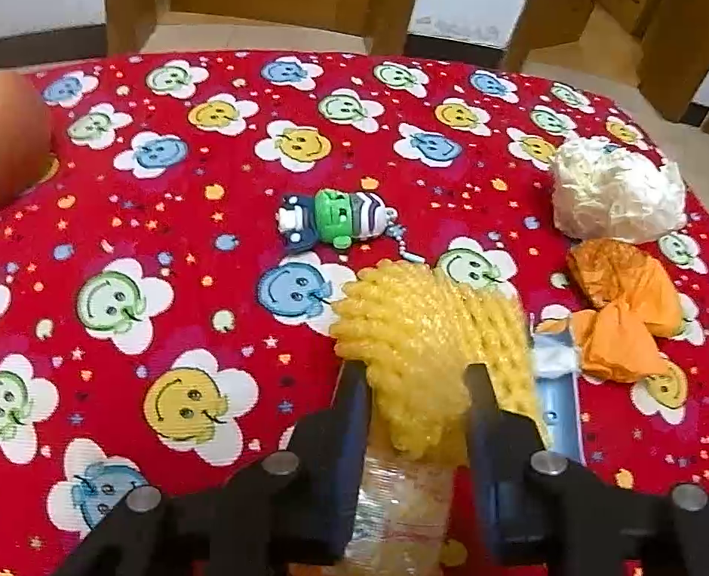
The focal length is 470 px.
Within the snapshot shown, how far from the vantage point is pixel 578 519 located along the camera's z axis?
0.059 meters

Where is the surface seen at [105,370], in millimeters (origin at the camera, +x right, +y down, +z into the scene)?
(-88, 29, 144)

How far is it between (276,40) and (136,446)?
5.058 feet

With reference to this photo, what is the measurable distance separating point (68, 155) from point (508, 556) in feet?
0.820

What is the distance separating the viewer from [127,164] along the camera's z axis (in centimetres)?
20.2

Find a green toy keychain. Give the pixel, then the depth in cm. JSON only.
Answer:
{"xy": [341, 217], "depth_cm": 18.3}

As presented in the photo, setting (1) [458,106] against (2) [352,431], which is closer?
(2) [352,431]

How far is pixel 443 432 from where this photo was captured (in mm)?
110

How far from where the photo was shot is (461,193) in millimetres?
222

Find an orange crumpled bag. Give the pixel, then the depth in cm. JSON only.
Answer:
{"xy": [624, 307], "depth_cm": 17.0}

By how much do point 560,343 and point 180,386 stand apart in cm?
13.3

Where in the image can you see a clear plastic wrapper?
[401, 520]

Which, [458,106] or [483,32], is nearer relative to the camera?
[458,106]

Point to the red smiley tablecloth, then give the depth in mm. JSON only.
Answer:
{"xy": [126, 209], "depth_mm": 186}

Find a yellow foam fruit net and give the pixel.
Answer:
(428,339)

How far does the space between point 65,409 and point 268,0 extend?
1659 mm

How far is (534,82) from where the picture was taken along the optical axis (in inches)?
12.55

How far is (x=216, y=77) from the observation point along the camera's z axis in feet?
0.839

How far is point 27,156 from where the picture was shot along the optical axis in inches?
6.92

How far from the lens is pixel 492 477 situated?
75 millimetres

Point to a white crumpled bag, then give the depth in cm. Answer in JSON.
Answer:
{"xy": [616, 198], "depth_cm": 17.6}

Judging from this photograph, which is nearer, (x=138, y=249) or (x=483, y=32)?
(x=138, y=249)

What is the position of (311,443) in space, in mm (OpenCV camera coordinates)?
(-9, 31, 89)
